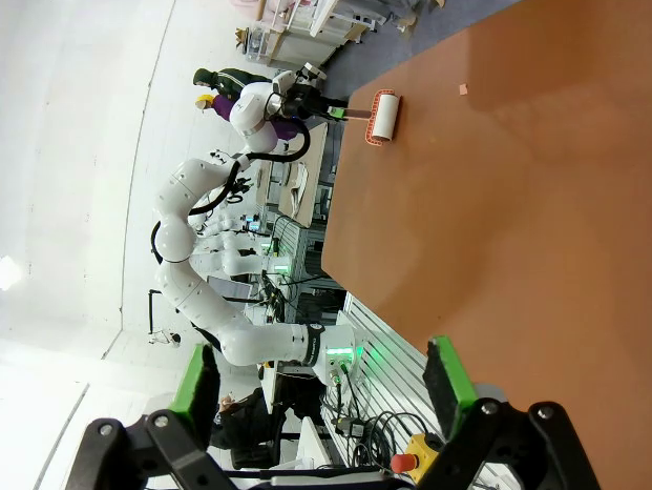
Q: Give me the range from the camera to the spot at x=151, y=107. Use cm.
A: 362.7
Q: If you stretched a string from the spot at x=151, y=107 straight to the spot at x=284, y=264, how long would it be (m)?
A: 2.480
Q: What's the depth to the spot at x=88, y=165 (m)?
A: 3.522
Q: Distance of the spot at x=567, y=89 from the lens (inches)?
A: 15.2
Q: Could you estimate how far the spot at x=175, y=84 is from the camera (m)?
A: 3.654
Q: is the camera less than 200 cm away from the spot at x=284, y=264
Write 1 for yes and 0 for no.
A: 0
